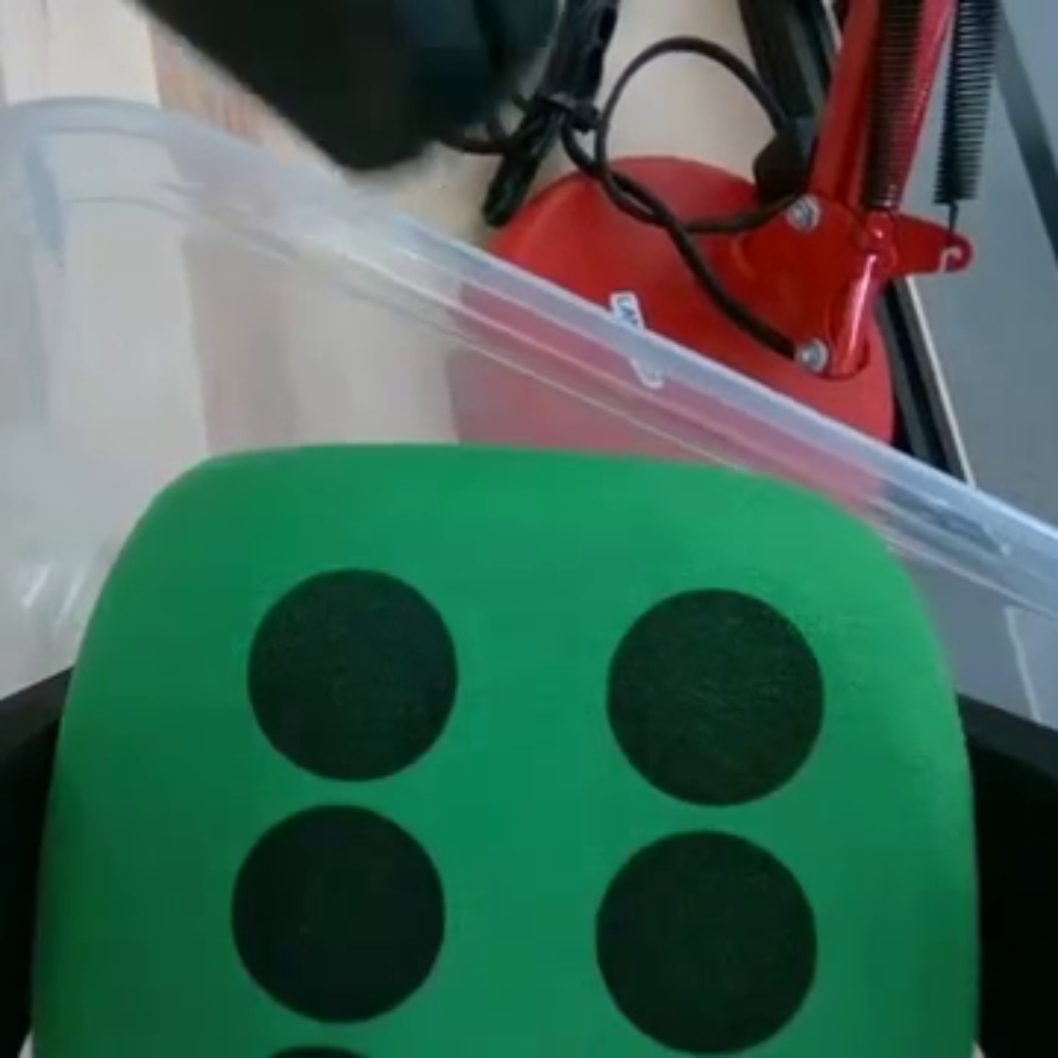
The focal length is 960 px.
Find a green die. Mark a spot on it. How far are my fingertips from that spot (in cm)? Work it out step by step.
Where the fingertips would meet: at (487, 696), depth: about 10.9 cm
Green die: at (515, 762), depth: about 7.0 cm
Forward = object depth - fingertip depth = 7.0 - 10.9 = -3.9 cm
Right of the fingertips: about -0.2 cm
Down from the fingertips: about -0.2 cm
Straight-line distance = sqrt(forward^2 + right^2 + down^2) = sqrt((-3.9)^2 + (-0.2)^2 + (-0.2)^2) = 3.9 cm
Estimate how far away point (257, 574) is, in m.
0.07
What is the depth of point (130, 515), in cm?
26.0
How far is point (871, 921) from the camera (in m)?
0.07
